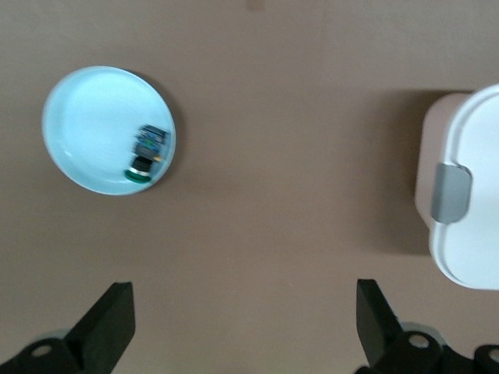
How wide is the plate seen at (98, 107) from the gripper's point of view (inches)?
7.6 inches
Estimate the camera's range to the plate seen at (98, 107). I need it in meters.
0.544 meters
